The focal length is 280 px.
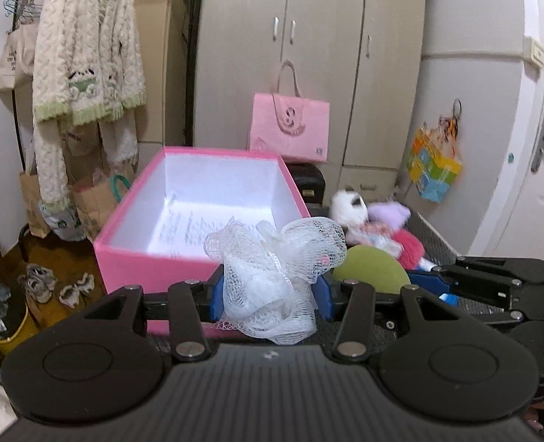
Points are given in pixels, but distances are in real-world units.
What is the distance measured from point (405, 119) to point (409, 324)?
1.413 meters

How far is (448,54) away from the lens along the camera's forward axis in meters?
0.869

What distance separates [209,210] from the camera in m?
0.484

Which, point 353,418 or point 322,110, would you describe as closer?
point 353,418

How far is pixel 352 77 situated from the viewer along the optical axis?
3.521 feet

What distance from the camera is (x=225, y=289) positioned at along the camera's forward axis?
128mm

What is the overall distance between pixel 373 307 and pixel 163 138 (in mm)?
1335

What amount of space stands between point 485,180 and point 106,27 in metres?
1.499

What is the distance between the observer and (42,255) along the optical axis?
1.105 metres

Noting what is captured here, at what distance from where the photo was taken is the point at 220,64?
98.4cm

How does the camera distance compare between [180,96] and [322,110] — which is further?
[180,96]

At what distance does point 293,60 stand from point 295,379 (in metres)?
1.193

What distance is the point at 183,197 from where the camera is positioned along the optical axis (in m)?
0.484

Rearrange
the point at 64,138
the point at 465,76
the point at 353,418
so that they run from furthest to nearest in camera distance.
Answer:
the point at 64,138 > the point at 465,76 > the point at 353,418

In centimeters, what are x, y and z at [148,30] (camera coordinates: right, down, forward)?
(-56.0, -85.2, 92.8)

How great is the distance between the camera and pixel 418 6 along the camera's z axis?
887mm

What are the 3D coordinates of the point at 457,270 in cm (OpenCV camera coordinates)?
(13.2, 3.7, 16.2)

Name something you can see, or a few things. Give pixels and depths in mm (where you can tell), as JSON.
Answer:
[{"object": "white mesh bath sponge", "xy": [277, 272]}, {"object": "green ball", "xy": [371, 268], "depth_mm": 167}, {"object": "open pink box", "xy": [118, 243]}, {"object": "pink bag", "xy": [290, 128], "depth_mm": 1050}]
